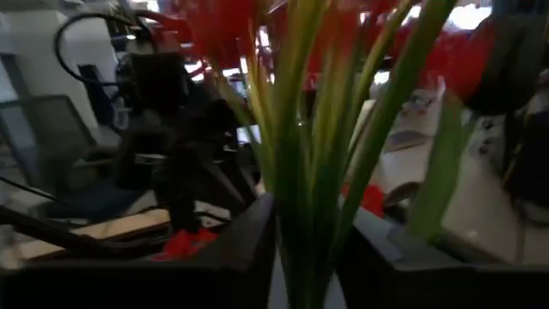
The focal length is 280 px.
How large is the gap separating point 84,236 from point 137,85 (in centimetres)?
32.5

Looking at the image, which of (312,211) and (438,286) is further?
(312,211)

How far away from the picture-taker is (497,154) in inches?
93.83

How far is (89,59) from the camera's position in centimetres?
499.6

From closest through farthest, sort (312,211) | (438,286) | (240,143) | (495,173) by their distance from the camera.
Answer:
1. (438,286)
2. (312,211)
3. (240,143)
4. (495,173)

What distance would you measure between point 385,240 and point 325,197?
2.2 cm

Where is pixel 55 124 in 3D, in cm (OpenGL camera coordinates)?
(-129.2, 17.5, -164.6)

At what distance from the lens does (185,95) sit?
32.5 cm

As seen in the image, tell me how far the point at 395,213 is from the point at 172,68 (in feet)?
1.421

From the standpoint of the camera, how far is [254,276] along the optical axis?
0.203ft

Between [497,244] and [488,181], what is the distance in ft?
2.878

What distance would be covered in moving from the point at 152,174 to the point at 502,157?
2759 millimetres

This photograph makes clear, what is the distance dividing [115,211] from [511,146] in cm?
267.9

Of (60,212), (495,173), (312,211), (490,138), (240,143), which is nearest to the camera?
(312,211)

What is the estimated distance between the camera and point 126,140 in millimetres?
245

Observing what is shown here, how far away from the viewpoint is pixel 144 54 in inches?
11.51

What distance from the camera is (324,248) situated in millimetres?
88

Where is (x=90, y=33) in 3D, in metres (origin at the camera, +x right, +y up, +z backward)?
(-3.247, 2.132, -4.910)

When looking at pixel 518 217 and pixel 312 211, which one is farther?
pixel 518 217

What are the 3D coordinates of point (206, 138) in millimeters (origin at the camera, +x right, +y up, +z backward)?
(-73, 17, -300)

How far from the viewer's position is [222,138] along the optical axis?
31.3 centimetres

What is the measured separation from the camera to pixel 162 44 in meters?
0.299
